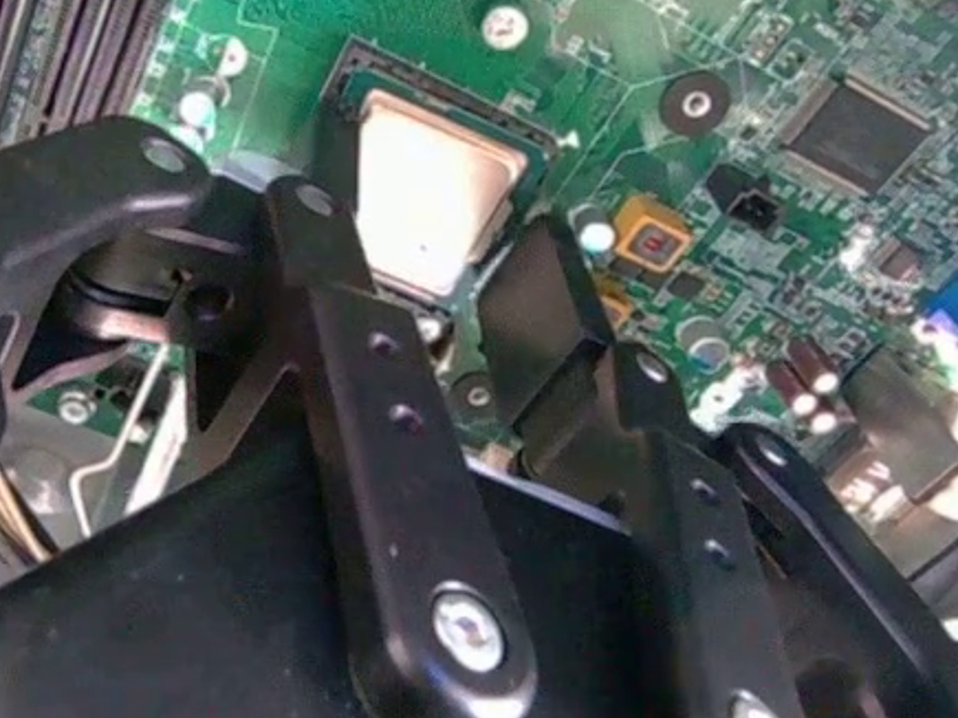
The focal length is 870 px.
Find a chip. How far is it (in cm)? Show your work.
Position in the image: (853, 137)
Opposite edges: (827, 178), (881, 97)
Size in pixels = sqrt((881 - 827)^2 + (178 - 97)^2) = 97 px
True size: about 1.6 cm
Depth = focal length * true size / size in pixels = 870 * 1.6 / 97 = 14.4 cm
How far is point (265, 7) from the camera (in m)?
0.147
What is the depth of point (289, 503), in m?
0.075
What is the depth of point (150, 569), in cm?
6.4
